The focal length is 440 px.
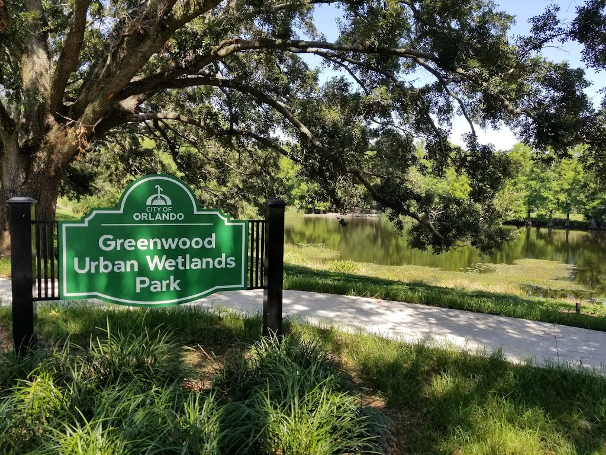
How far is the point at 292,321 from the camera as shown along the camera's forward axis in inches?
200

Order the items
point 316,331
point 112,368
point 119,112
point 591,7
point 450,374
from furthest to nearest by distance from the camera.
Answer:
1. point 119,112
2. point 591,7
3. point 316,331
4. point 450,374
5. point 112,368

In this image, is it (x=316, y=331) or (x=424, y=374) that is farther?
(x=316, y=331)

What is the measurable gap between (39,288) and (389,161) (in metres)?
8.40

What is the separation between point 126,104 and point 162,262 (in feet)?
20.4

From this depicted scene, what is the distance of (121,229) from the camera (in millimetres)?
3318

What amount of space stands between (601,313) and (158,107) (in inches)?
488

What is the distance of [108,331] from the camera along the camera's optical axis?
3.13 m

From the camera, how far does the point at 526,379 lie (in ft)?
11.8

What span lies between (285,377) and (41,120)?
769 centimetres

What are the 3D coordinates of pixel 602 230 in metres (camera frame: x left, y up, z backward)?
(-32.54, -0.32, -47.47)

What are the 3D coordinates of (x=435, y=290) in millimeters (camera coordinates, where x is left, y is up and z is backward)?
(-2731, -1298, -9000)

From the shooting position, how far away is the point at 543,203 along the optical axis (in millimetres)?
49656

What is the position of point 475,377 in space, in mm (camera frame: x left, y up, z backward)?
(-1444, -1254, -3654)

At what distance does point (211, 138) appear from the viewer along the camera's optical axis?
1276cm

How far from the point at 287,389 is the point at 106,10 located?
10.3 meters

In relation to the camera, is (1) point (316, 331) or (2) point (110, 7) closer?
(1) point (316, 331)

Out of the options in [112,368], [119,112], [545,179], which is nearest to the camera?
[112,368]

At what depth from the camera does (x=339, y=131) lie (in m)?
9.09

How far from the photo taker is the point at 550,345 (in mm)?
4965

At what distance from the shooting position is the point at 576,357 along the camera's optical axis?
4551mm

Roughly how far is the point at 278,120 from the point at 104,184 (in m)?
15.5

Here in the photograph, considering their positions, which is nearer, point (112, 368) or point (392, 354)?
point (112, 368)
